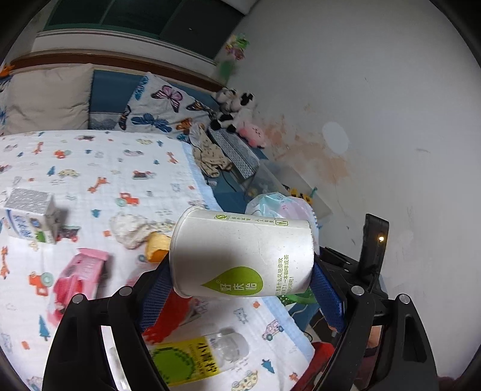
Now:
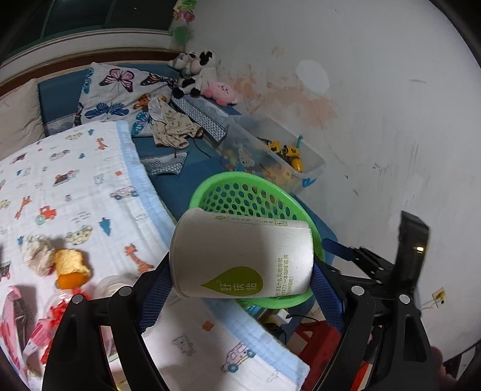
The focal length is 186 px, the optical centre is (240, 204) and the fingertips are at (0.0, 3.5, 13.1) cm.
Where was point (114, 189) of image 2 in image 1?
[191, 199]
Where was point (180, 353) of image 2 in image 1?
[238, 320]
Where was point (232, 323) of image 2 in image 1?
[270, 305]
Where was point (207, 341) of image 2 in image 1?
[255, 315]
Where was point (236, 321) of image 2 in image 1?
[273, 305]
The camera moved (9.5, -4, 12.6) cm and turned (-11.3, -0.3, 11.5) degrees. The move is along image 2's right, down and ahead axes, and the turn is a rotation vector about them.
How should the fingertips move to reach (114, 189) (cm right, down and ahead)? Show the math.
Match in image 1: (191, 199)
Lens distortion: too large to triangulate
Estimated depth ≈ 25.3 cm
Right of the camera ≈ -20.5 cm
Down from the camera ≈ -2.6 cm
Offset = (right, down, depth) − fingertips = (-20.5, -2.6, 25.3) − (0.0, 3.5, 13.1) = (-20.5, -6.1, 12.2) cm
Between the fingers? no
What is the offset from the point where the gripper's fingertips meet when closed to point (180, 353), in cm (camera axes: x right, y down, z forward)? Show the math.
Match in image 1: (238, 320)
Lens distortion: too large to triangulate
Estimated depth ≈ 14.8 cm
Right of the camera ≈ -6.6 cm
Down from the camera ≈ 16.5 cm
Offset = (right, down, depth) − fingertips = (-6.6, 16.5, 14.8) − (0.0, 3.5, 13.1) = (-6.6, 13.0, 1.7) cm
Between the fingers? no
